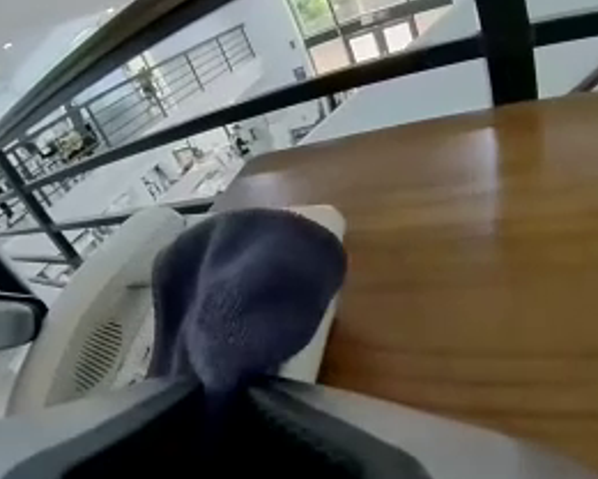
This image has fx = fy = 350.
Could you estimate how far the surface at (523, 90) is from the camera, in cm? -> roughly 39.2 cm
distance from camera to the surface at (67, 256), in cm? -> roughly 122.8 cm
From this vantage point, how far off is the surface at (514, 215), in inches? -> roughly 9.2 in
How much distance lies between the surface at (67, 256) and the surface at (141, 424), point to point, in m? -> roughly 1.471 m
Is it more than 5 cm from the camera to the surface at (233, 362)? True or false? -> true
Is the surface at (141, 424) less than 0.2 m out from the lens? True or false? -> true
